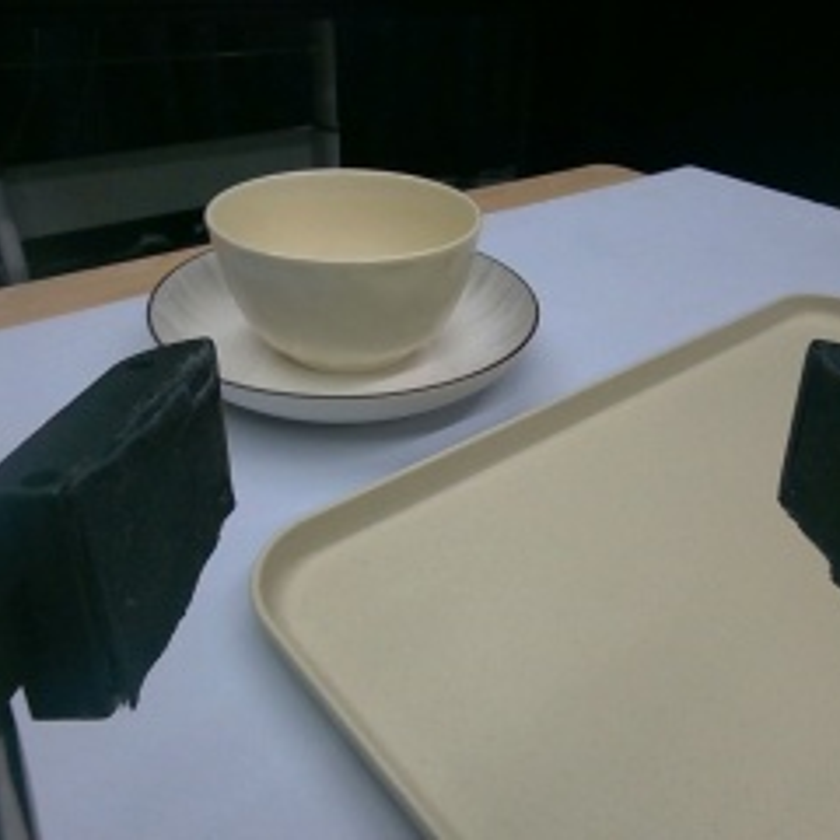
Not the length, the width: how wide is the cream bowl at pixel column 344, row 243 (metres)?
Roughly 0.103 metres.

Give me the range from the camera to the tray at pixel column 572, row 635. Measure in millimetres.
About 230 millimetres.

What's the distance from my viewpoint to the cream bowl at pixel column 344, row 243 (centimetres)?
Depth: 39.1 centimetres.

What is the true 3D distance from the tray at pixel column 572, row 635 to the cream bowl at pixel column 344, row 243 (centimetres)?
About 24.2 centimetres apart.

